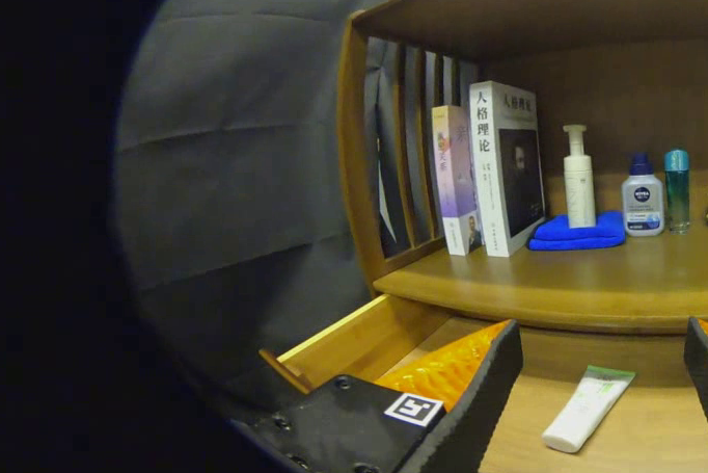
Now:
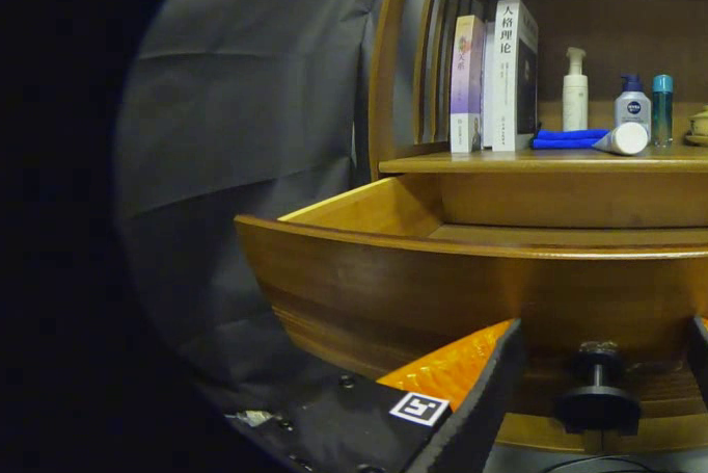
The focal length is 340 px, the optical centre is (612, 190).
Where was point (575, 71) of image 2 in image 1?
[576, 151]
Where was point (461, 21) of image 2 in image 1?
[435, 113]
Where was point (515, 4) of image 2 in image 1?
[488, 89]
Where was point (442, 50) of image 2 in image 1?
[424, 143]
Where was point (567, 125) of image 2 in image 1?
[570, 216]
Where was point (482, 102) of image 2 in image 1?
[473, 201]
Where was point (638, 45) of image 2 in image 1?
[653, 102]
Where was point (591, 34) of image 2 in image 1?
[598, 95]
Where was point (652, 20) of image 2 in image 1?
[667, 70]
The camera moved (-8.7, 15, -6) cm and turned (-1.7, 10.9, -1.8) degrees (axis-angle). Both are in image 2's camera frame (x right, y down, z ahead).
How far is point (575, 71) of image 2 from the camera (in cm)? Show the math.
Match in image 1: (576, 151)
Lens distortion: too large to triangulate
Depth by eye ≈ 56.5 cm
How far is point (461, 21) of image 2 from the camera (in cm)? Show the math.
Match in image 1: (435, 113)
Lens distortion: too large to triangulate
Depth by eye ≈ 42.3 cm
